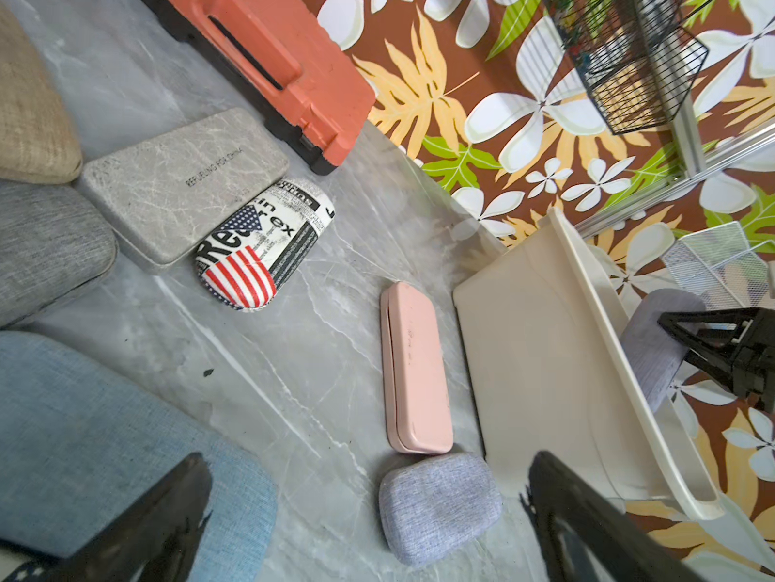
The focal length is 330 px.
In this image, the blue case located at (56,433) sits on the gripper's left.
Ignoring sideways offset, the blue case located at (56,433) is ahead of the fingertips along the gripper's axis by 2.9 cm.
